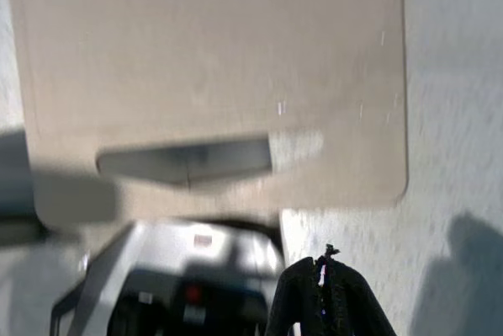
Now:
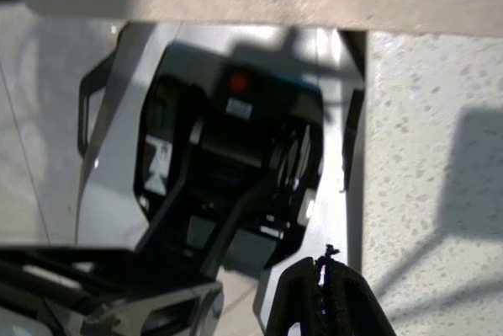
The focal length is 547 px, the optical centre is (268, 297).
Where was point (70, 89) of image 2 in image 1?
[40, 317]
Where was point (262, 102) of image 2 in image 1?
[214, 306]
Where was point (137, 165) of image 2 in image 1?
out of view
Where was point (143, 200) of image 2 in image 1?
out of view
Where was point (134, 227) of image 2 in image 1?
out of view
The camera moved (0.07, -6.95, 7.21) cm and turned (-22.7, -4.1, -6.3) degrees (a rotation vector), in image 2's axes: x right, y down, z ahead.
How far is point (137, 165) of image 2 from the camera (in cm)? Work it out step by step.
In image 1: out of view, so can't triangulate
Depth by eye ~ 100.3 cm
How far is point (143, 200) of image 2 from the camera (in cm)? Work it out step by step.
In image 1: out of view, so can't triangulate
Depth by eye ~ 103.5 cm
